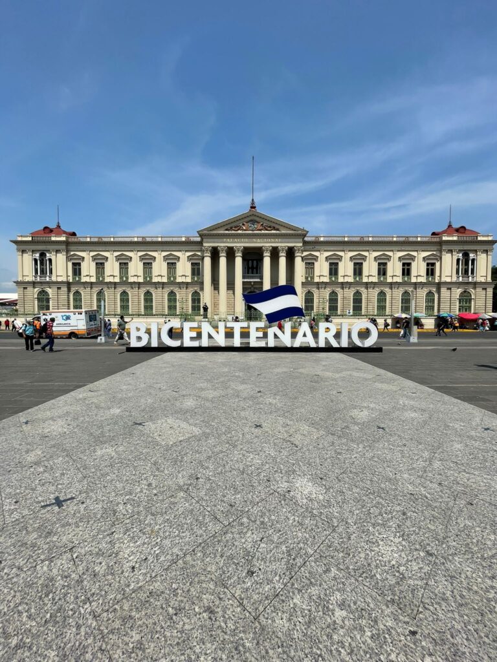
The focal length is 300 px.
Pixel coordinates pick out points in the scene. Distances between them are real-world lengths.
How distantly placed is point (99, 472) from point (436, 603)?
353 cm

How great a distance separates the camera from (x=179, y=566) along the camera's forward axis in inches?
91.4

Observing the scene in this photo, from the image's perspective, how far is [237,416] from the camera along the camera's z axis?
5.77 meters

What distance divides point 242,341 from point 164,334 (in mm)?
5902

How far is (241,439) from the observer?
4.70 meters

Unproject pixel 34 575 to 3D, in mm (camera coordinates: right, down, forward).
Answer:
(-1588, 1814, 2242)

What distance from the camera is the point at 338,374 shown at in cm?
997

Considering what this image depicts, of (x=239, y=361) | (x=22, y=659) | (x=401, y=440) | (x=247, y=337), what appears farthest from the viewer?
(x=247, y=337)

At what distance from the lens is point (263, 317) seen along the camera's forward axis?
1740 inches

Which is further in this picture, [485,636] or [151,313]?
[151,313]

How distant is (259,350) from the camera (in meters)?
16.9

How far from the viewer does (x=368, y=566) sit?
2.33 metres

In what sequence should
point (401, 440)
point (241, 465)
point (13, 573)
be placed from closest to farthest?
point (13, 573) → point (241, 465) → point (401, 440)

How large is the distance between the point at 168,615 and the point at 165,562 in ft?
1.45

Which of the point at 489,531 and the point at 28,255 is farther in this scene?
the point at 28,255

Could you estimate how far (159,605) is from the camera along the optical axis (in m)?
2.00

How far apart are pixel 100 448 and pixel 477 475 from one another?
16.4 feet

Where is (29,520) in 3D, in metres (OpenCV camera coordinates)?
(-2.09, 1.80, 2.88)

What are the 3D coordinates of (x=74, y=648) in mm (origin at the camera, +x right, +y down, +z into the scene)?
(-1010, 1848, 1755)

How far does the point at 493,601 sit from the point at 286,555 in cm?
141

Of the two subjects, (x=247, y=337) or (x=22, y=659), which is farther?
(x=247, y=337)

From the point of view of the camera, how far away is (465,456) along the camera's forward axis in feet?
13.7

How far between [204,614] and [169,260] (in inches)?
1980
